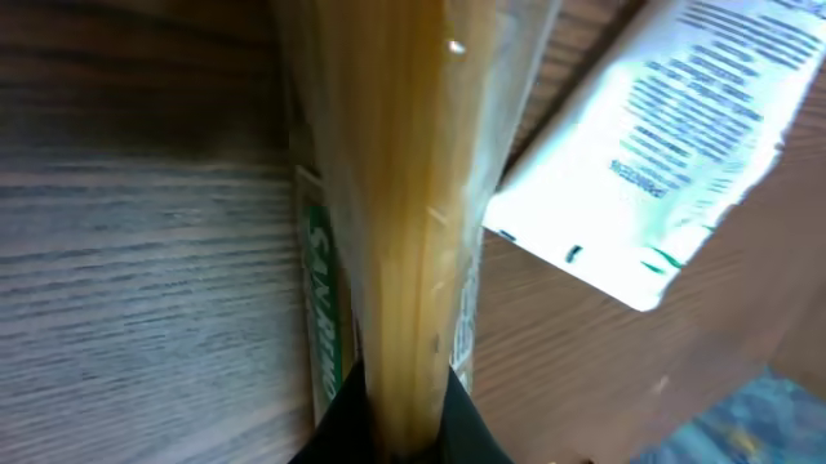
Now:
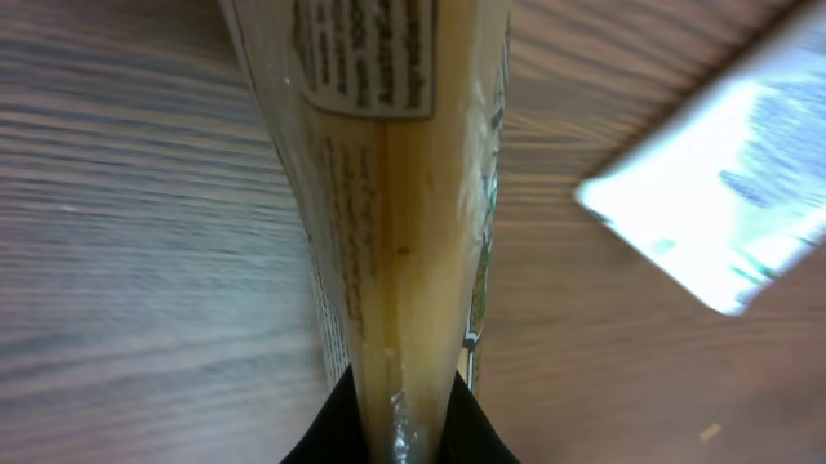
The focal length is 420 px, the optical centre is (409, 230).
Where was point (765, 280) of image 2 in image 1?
[678, 271]
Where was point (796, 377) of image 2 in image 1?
[728, 315]
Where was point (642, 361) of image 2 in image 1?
[583, 349]
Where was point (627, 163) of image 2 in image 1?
[518, 171]
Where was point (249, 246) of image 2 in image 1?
[75, 375]
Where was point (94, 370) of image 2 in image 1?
out of view
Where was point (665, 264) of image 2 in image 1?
[576, 272]
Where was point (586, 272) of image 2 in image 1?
[504, 286]
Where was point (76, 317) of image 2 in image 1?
out of view
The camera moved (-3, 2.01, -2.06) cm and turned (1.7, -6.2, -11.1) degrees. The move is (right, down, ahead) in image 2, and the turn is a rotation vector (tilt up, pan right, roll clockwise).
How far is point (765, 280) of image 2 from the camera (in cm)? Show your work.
Match in image 1: (678, 271)
Lens distortion: small
Without the rotation = (678, 271) rotated by (-1.7, 6.2, 11.1) degrees = (733, 347)
Parallax in y = 347 - 280 = 67 px
Pixels from centre = 347 - 230 = 117 px
Depth = (focal length * move down - pixels from centre * move ahead) / parallax = (420 * 2.01 - 117 * (-2.06)) / 67 = (844.2 - (-241.02)) / 67 = 1085.22 / 67 = 16.2 cm
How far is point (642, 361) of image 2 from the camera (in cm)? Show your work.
Match in image 1: (583, 349)
Lens distortion: small
Without the rotation = (583, 349) rotated by (-1.7, 6.2, 11.1) degrees = (611, 407)
Parallax in y = 407 - 361 = 46 px
Pixels from centre = 407 - 230 = 177 px
Depth = (focal length * move down - pixels from centre * move ahead) / parallax = (420 * 2.01 - 177 * (-2.06)) / 46 = (844.2 - (-364.62)) / 46 = 1208.82 / 46 = 26.3 cm
